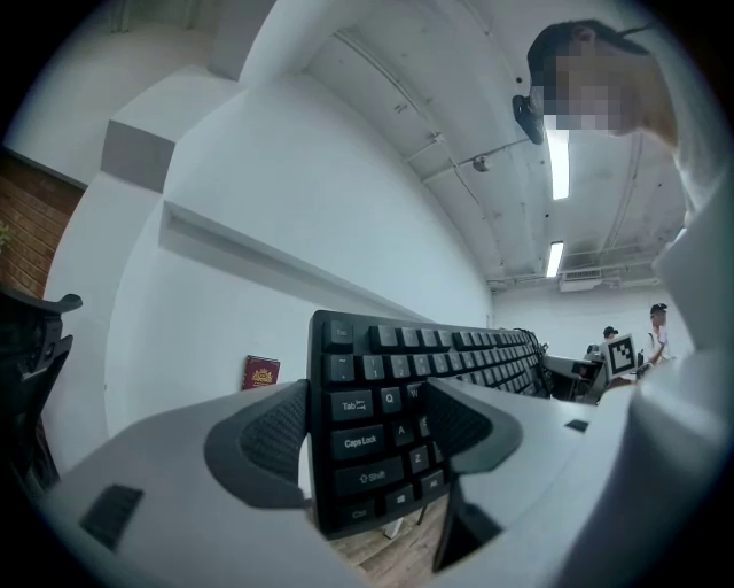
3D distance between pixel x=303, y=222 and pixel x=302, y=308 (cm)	30.4
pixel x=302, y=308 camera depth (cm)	61.5
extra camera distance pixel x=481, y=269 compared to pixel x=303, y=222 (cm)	123.6
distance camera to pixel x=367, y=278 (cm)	66.6
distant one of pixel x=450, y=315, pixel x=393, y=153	pixel x=450, y=315
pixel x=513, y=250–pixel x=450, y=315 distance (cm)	94.5
